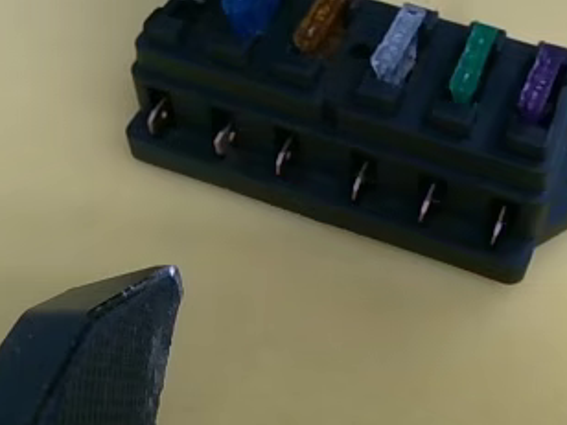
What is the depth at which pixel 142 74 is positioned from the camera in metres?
0.16

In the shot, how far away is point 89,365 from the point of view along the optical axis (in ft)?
0.24

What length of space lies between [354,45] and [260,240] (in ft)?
0.16

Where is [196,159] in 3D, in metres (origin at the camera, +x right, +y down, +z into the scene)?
(-0.020, -0.012, 0.168)

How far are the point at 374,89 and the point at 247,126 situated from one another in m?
0.03

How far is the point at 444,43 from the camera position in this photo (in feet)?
0.51

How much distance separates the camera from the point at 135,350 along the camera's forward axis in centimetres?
8.6

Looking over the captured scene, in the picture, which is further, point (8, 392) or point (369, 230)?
point (369, 230)

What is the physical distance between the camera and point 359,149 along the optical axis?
0.492 feet

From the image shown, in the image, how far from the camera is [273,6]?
16.1 cm

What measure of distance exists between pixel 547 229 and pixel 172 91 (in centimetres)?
8.9

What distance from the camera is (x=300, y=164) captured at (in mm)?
163

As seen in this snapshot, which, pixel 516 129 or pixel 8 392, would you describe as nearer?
pixel 8 392

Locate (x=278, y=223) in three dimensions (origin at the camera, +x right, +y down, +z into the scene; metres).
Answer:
(-0.001, 0.002, 0.173)

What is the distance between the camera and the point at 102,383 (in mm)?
76

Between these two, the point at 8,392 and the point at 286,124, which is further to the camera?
the point at 286,124

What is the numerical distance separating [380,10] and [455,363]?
0.08m

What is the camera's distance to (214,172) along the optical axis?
6.61 inches

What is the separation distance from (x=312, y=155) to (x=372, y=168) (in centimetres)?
1.4

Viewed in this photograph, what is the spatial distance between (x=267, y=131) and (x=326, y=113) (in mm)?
14

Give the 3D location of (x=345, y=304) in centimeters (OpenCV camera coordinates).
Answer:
(1.4, 2.0, 15.9)
